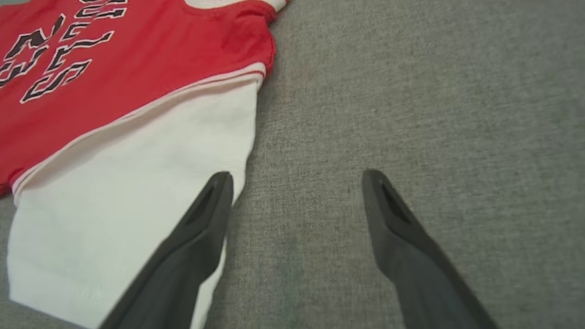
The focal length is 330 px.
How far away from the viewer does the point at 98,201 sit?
158mm

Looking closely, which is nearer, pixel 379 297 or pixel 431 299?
pixel 431 299

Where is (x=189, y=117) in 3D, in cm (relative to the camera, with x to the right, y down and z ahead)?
(-5.1, -2.4, 16.3)

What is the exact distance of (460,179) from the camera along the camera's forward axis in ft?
0.402

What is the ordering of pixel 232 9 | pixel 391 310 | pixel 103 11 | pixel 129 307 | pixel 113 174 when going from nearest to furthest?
1. pixel 129 307
2. pixel 391 310
3. pixel 113 174
4. pixel 232 9
5. pixel 103 11

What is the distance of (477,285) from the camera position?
4.27 inches

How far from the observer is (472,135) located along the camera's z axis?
0.419 feet

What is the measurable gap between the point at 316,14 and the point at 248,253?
136mm

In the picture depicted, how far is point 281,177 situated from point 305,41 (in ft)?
0.266

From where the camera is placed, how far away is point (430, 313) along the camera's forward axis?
0.067m

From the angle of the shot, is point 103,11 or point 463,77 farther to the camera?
point 103,11

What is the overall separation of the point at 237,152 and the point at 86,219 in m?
0.080

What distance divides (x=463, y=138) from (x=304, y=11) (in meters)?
0.117

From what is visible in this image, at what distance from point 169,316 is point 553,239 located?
116 millimetres

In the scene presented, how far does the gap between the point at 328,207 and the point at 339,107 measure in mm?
47

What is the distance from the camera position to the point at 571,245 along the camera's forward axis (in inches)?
4.12

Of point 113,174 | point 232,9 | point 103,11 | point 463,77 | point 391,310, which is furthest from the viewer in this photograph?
point 103,11

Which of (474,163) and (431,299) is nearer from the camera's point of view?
(431,299)

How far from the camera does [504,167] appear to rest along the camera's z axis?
120mm

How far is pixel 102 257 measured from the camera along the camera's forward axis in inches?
5.71

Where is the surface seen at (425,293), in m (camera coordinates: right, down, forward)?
(0.028, 0.027, 0.070)

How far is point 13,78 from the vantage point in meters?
0.276

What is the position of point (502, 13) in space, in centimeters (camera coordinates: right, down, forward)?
(9.6, -6.9, 14.8)
